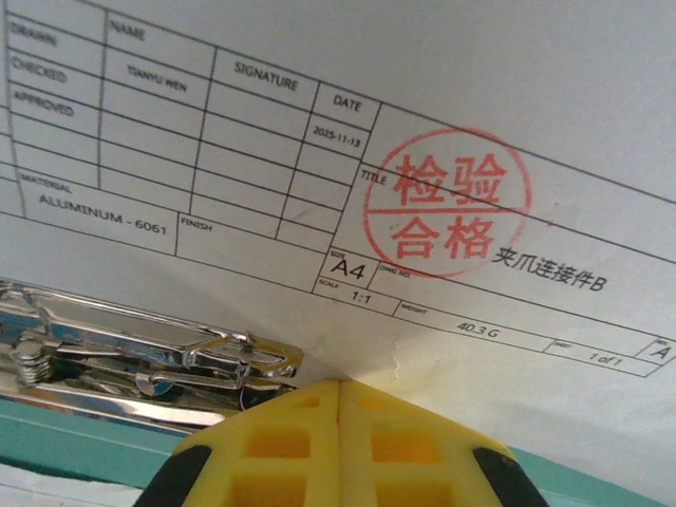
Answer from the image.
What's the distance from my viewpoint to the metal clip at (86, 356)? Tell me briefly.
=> Estimated at 3.5 inches.
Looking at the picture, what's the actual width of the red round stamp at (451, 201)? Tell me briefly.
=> 1.0 inches, roughly.
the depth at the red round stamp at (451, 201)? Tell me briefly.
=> Maybe 2.6 inches.
